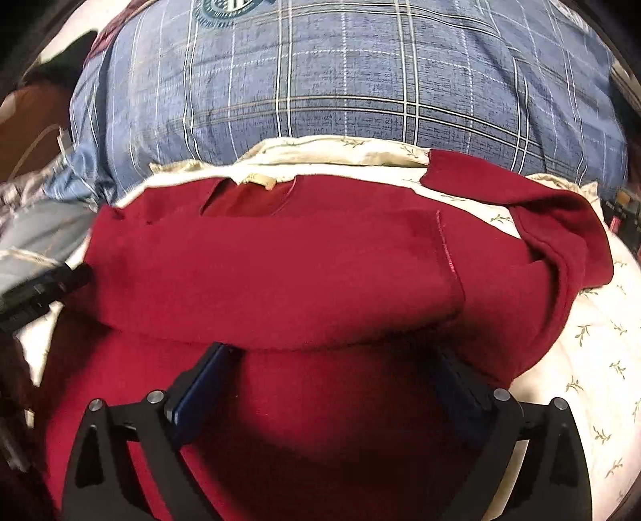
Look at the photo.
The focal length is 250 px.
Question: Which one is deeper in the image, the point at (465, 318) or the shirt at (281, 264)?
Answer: The shirt at (281, 264)

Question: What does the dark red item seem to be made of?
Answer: Soft fabric

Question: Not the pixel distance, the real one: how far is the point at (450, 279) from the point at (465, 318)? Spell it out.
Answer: Two centimetres

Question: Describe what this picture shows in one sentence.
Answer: Two black gripper fingers reach toward a dark red garment lying on cream patterned fabric, with a blue plaid cloth behind it.

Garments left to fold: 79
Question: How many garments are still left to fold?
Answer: 79 garments

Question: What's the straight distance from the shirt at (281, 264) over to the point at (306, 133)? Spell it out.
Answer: Twenty-two centimetres

